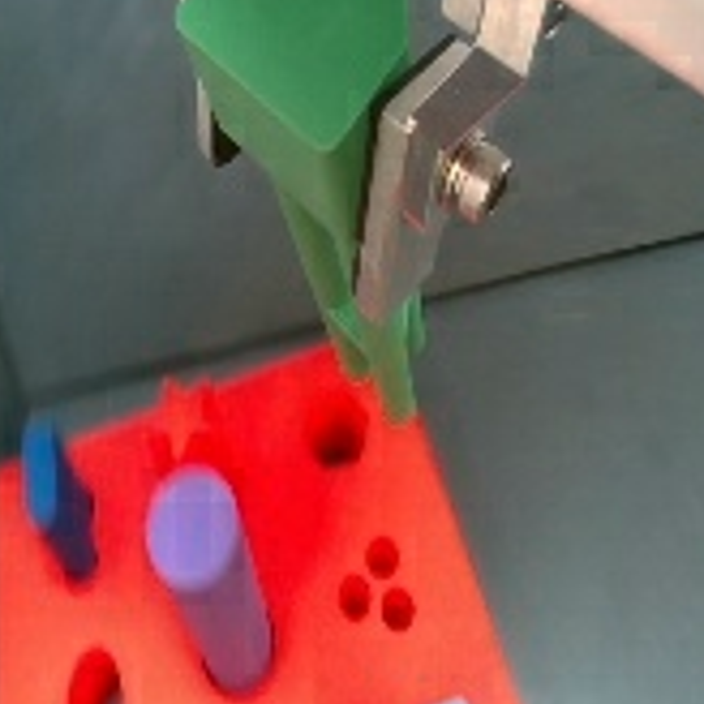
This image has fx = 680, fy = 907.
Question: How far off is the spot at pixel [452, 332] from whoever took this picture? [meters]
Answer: 0.444

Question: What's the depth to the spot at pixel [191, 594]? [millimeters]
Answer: 225

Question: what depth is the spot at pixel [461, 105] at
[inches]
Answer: 4.3

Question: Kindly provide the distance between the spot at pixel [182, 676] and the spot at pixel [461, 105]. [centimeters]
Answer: 26.0

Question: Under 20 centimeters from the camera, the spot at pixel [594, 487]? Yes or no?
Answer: No

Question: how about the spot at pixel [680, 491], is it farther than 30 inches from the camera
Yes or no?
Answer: No

